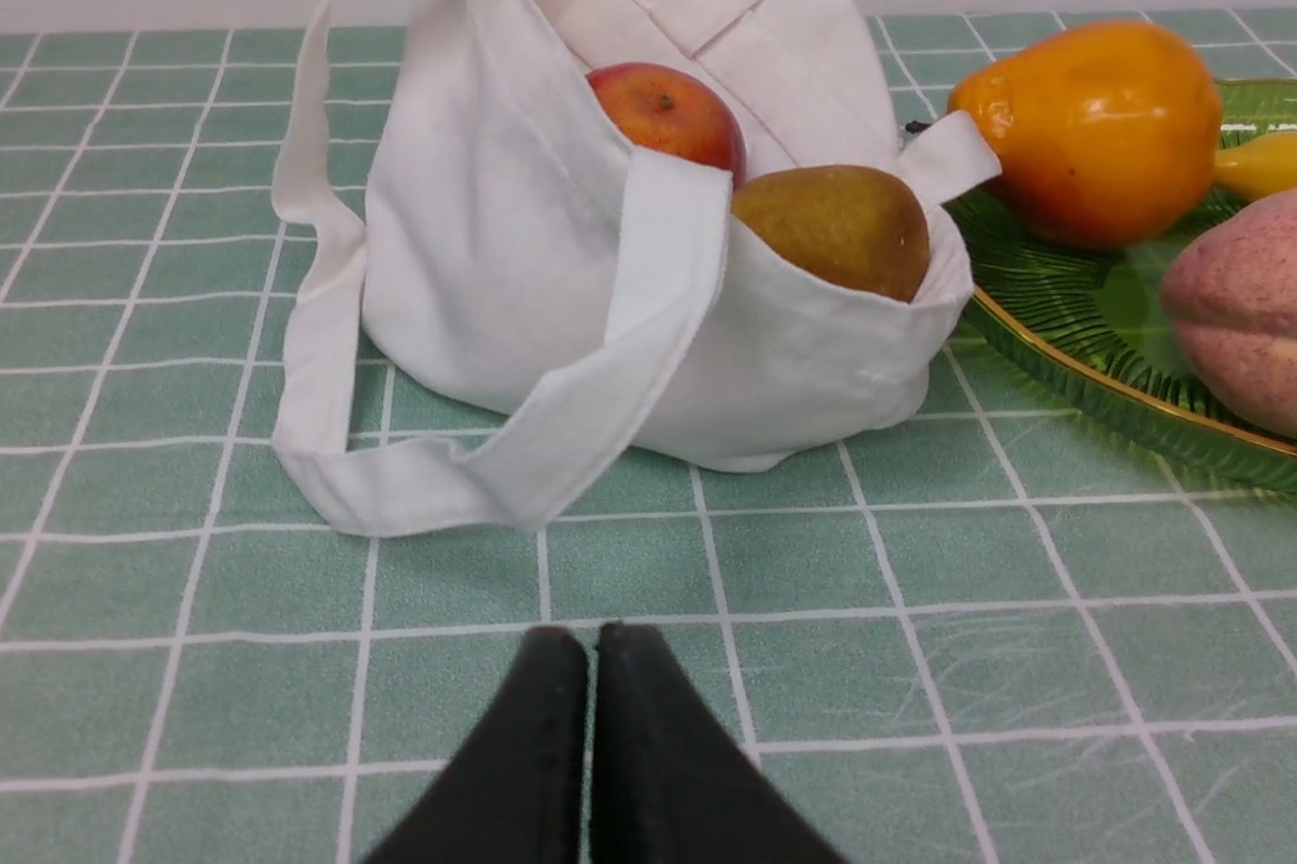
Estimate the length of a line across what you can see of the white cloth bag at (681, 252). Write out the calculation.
Real size ≈ 20.6 cm
Edge pixels: (318, 252), (966, 252)
Size in pixels = 966 − 318 = 648 px
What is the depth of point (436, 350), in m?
0.347
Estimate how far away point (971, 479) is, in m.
0.337
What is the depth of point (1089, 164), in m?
0.379
